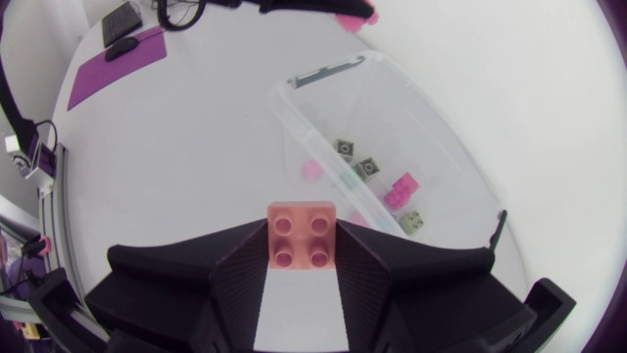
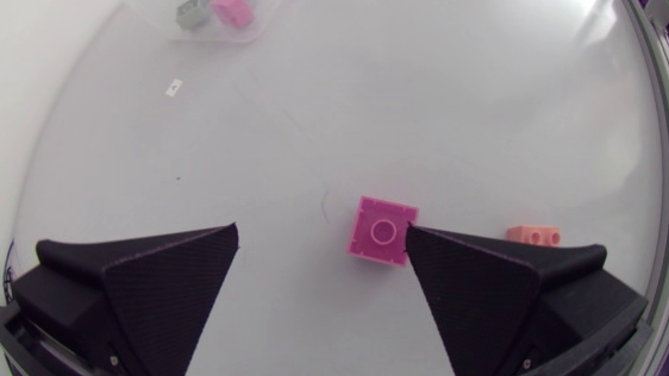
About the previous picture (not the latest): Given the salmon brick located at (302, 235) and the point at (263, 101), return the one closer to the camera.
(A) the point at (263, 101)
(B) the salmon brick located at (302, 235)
B
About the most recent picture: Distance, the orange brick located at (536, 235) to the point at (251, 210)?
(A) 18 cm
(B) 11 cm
A
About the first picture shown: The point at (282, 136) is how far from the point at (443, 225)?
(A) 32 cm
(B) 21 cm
A
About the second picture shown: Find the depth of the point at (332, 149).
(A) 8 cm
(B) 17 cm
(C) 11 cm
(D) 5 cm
B
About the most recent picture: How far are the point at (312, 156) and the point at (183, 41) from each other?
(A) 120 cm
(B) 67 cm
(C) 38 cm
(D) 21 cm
D
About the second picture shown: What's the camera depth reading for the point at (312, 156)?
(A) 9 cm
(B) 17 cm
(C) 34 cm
B
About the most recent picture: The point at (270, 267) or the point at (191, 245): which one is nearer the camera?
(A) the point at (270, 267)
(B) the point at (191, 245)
B
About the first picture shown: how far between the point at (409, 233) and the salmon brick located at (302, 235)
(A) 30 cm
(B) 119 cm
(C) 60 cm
A
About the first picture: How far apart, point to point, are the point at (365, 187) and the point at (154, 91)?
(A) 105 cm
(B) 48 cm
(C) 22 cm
B
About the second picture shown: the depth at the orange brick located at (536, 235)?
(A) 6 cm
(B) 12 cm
B
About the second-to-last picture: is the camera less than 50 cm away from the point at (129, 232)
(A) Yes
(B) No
A
